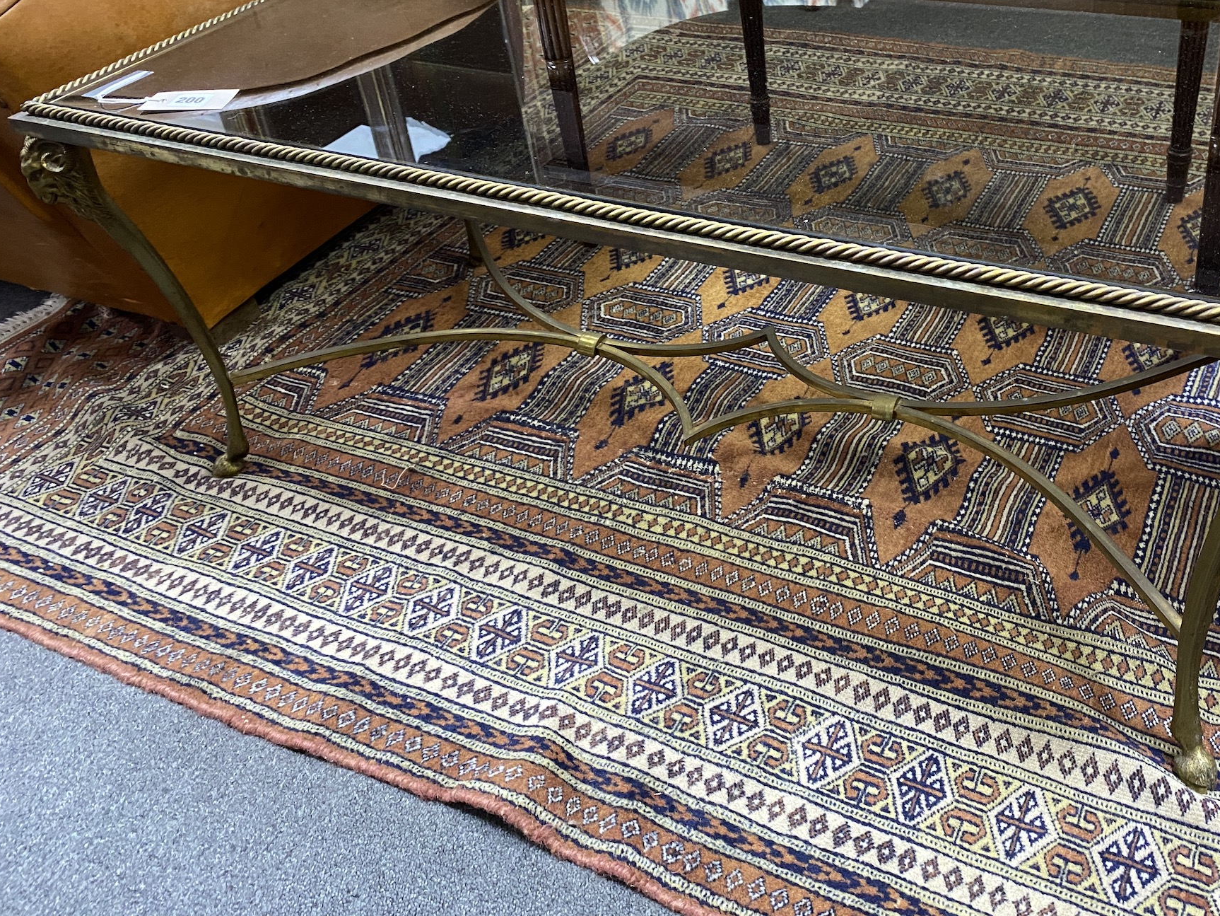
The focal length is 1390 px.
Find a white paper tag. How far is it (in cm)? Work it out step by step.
Position in the image: (188, 100)
Edge pixels: (139, 107), (236, 97)
Apparent size = √((236 − 139)² + (107 − 97)²) = 98 px
Actual size ≈ 8.7 cm
Distance = focal length × actual size / apparent size = 1390 × 8.7 / 98 = 123.4 cm
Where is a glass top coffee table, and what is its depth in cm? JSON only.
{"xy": [821, 173], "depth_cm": 109.9}
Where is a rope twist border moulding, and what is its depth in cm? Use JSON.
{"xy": [793, 238], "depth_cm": 100.0}
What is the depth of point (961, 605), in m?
1.235
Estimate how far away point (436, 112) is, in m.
1.239
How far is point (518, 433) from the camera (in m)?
1.472
